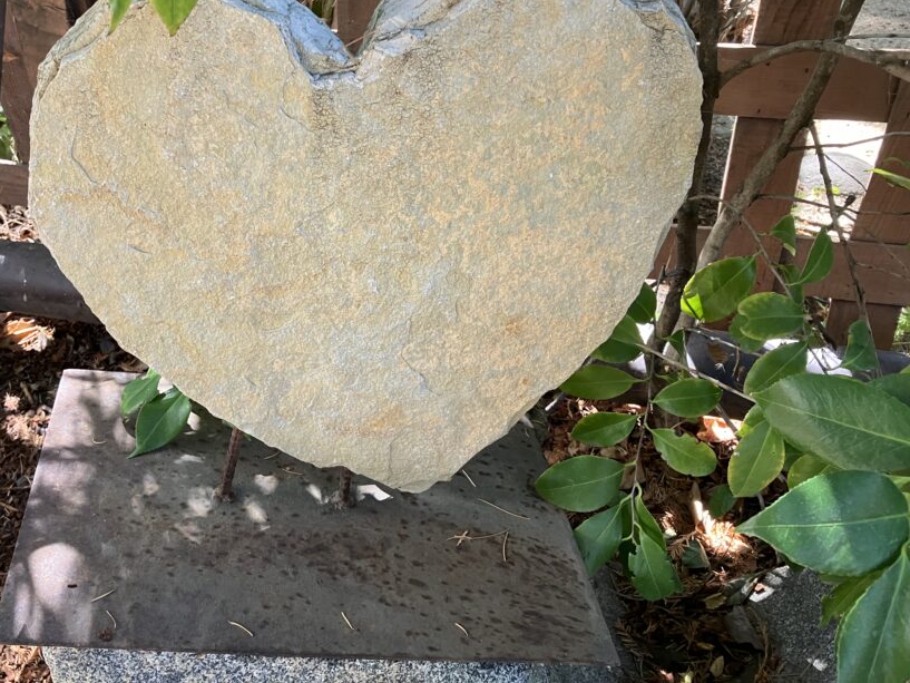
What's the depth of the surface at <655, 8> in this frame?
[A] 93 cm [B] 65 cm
A
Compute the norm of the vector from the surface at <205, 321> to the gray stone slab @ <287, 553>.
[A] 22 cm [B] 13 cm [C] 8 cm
A
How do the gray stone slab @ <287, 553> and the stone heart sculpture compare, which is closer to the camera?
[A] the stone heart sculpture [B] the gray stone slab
A
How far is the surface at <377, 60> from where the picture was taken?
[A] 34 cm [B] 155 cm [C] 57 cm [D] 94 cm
D
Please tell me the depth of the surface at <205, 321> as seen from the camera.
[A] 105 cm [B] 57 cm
A
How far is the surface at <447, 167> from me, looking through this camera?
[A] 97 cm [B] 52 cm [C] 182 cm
A
